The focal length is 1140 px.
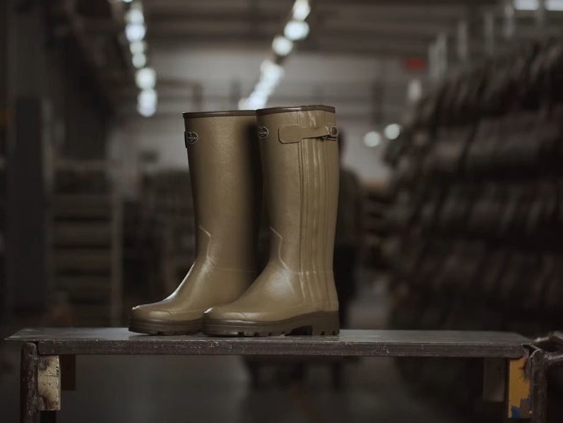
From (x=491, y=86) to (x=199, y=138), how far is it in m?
3.16

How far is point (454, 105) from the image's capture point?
20.0 feet

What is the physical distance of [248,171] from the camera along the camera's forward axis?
2.58 metres

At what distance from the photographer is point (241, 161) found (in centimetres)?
257

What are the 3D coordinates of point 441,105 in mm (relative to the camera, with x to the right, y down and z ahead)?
(913, -606, 6498)

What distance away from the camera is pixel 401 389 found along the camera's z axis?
6.78m

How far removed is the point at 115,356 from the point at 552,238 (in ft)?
12.8

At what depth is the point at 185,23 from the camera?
58.3 feet

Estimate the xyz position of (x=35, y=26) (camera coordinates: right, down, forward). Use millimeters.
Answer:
(-2743, -2063, 12647)

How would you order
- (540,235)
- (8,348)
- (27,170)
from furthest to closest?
(27,170)
(8,348)
(540,235)

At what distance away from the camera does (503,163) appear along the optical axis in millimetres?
5228

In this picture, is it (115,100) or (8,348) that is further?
(115,100)

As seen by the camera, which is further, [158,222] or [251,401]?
[158,222]

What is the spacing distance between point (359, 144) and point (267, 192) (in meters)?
19.5

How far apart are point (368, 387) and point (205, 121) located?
4.52m

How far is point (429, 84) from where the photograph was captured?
8100mm

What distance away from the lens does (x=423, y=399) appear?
6405mm

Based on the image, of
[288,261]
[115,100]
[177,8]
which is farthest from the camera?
[115,100]

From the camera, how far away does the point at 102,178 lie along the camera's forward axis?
12.1m

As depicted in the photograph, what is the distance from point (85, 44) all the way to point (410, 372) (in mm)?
9665

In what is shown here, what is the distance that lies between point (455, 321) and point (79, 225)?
5.76 metres

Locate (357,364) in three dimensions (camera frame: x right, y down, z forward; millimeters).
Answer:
(534, 1075, 8017)

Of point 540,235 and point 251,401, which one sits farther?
point 251,401
